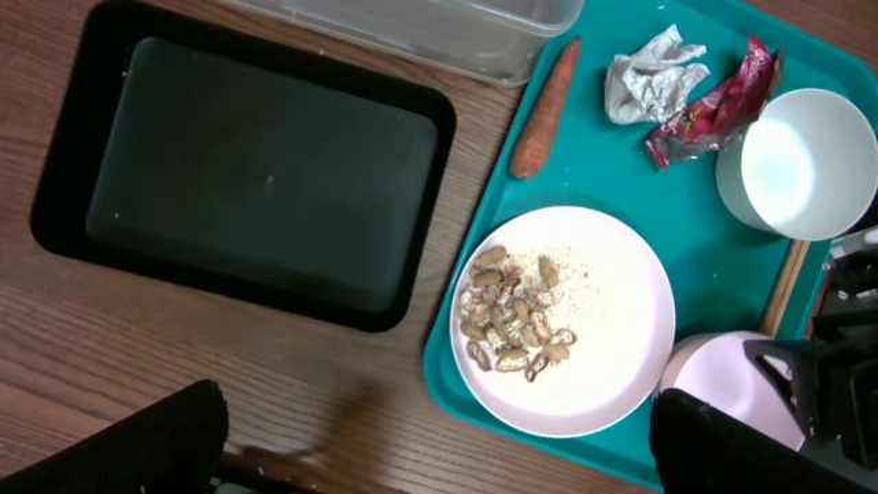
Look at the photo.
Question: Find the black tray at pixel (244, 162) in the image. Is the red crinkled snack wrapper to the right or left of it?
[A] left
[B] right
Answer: [B]

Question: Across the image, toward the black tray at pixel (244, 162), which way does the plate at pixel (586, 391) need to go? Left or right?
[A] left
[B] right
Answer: [A]

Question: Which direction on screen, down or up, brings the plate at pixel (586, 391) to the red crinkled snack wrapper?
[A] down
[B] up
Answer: [B]

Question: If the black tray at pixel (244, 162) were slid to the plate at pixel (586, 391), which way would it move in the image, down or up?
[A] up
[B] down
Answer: [B]

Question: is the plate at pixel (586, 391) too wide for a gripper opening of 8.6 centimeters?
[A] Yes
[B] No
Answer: [A]

